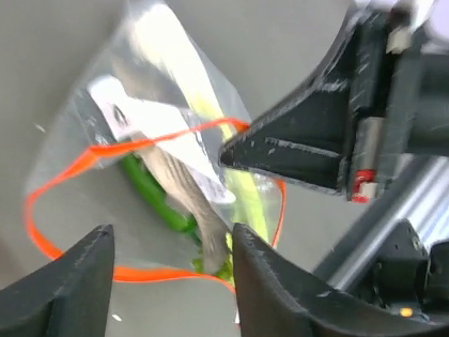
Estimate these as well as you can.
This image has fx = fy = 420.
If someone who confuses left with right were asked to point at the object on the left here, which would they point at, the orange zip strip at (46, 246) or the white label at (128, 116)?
The white label
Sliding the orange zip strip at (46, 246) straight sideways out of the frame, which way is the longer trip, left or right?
Right
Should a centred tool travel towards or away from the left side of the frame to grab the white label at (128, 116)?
Towards
